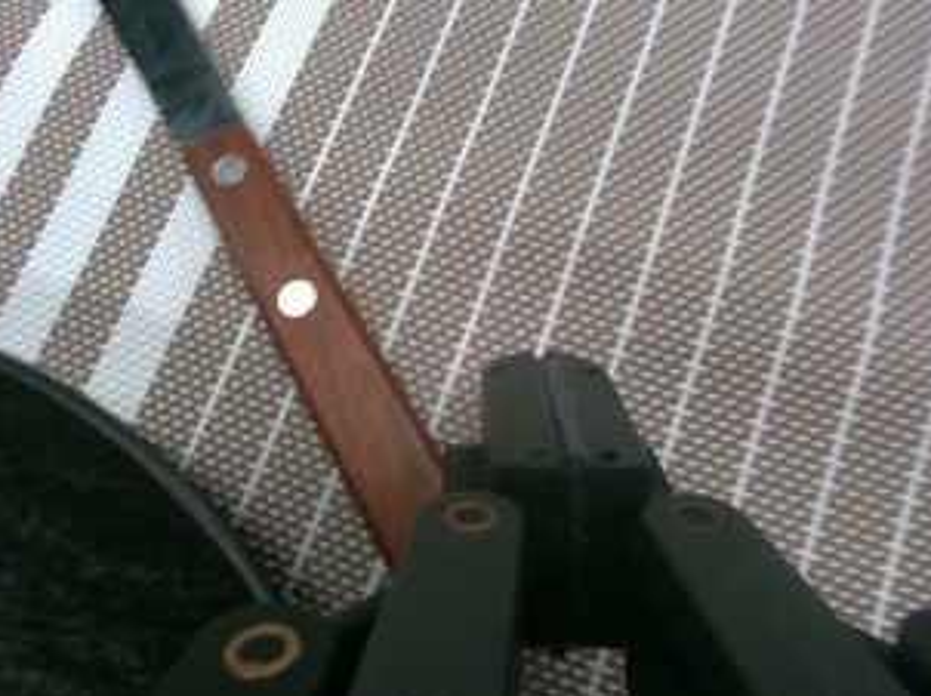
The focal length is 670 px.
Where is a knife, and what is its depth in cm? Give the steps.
Position in the image: (380, 441)
Opposite edges: (247, 282), (315, 247)
Size in pixels = sqrt((315 - 247)^2 + (282 - 247)^2) = 76 px
Real size ≈ 1.3 cm
Depth = focal length * real size / size in pixels = 670 * 1.3 / 76 = 11.5 cm
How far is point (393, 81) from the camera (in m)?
0.132
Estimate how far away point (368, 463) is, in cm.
10.5
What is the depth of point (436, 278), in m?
0.123
